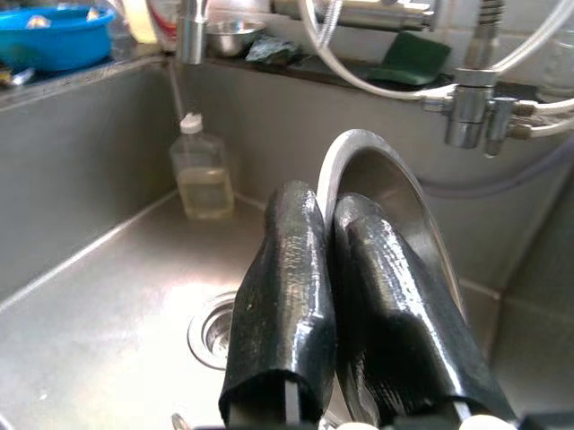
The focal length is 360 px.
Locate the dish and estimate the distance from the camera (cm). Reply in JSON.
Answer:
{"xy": [381, 184], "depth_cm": 17.2}

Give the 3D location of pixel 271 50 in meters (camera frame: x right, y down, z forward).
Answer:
(-0.022, -0.202, 0.458)

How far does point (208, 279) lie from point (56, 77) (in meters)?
0.30

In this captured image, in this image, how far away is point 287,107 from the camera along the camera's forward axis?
1.553 feet

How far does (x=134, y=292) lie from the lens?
0.46m

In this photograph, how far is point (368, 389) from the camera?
6.3cm

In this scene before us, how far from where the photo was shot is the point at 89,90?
1.449ft

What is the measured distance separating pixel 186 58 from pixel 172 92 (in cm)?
27.3

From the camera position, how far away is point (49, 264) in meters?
0.46

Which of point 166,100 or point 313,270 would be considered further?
point 166,100

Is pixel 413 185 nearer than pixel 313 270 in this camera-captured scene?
No

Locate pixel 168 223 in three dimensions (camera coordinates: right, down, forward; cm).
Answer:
(-18.8, 2.3, 56.1)

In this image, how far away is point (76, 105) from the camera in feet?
1.42

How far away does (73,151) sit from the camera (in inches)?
17.40

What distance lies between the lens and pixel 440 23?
35.8 centimetres

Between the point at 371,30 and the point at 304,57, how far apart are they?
0.10 meters

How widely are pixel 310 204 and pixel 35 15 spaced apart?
610 millimetres

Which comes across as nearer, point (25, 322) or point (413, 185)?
point (413, 185)
